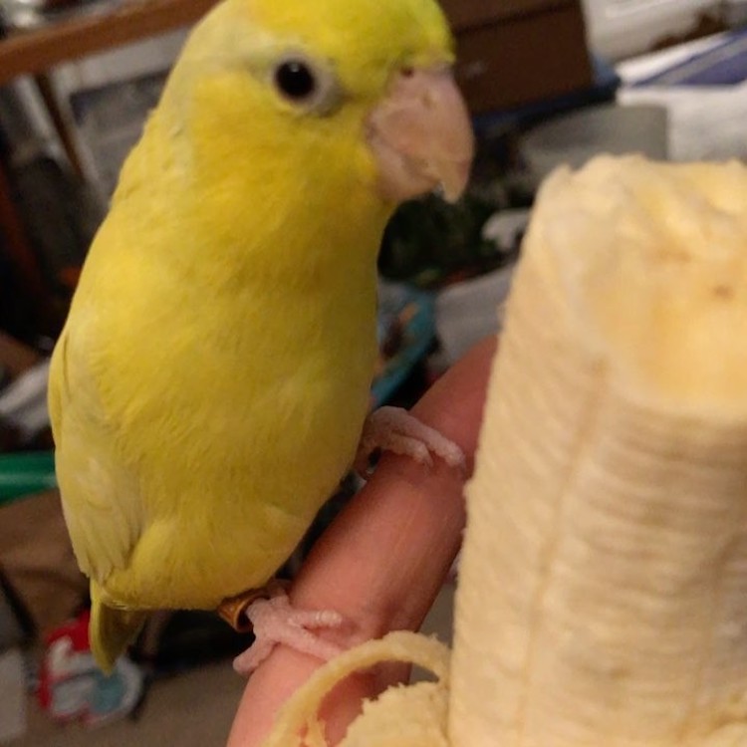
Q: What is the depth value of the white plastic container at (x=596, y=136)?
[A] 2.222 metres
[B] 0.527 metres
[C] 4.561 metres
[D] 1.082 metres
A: D
